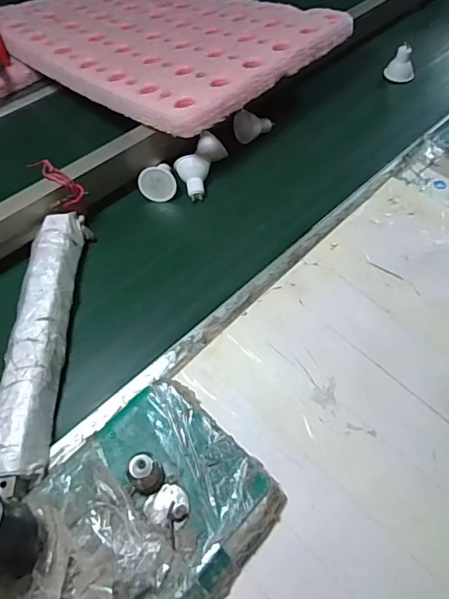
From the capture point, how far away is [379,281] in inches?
20.67

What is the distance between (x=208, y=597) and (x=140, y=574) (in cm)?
5.3

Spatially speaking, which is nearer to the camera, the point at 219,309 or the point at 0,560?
the point at 0,560

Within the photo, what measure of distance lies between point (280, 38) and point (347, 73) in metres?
0.192

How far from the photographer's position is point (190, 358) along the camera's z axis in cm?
48.7

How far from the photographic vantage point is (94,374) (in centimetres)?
49.4

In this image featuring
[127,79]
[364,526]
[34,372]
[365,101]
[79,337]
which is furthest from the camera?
[365,101]

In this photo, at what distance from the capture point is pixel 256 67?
58.3 centimetres

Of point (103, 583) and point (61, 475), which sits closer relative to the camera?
point (103, 583)

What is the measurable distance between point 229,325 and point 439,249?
27.2 centimetres

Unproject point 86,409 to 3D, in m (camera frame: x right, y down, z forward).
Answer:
(-0.133, 0.105, 0.474)

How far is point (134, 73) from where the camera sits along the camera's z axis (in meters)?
0.618

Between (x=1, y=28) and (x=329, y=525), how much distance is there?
859mm

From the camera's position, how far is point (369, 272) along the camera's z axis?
531 mm

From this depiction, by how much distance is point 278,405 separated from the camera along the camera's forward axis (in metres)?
0.454

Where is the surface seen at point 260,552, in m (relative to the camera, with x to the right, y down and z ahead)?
(0.030, 0.199, 0.393)

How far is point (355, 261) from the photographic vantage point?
1.768 feet

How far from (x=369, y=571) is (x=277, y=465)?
10.4 centimetres

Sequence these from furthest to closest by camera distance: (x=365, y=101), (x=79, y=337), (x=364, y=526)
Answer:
(x=365, y=101), (x=79, y=337), (x=364, y=526)

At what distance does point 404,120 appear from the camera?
68.6 cm

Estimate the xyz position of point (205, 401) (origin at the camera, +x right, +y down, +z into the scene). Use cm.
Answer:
(-1.7, 9.6, 45.9)

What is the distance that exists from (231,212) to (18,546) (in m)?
0.405

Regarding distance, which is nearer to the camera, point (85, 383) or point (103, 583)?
point (103, 583)
